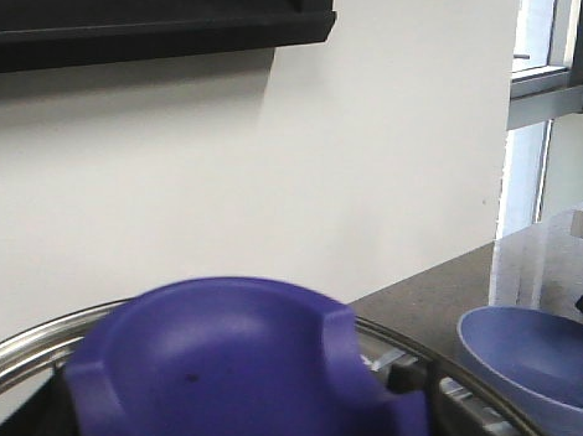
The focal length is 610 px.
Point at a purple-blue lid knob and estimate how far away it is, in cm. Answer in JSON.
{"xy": [246, 393], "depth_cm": 11.0}
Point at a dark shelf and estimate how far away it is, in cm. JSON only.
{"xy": [84, 6], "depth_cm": 38.3}
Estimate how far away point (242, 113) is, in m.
0.529
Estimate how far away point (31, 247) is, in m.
0.452
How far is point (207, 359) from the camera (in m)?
0.114
